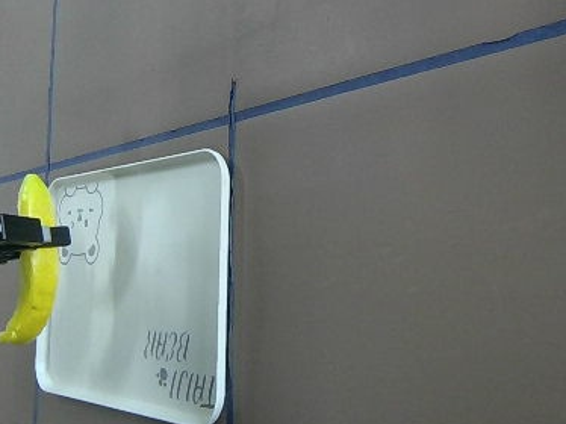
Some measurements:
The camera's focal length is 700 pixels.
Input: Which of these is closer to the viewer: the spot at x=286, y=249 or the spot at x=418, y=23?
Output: The spot at x=418, y=23
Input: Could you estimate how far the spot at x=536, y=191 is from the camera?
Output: 445mm
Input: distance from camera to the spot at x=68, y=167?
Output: 943mm
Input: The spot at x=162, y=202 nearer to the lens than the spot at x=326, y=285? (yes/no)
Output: No
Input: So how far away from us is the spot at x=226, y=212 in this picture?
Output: 682mm
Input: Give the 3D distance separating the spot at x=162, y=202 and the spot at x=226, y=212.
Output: 117mm
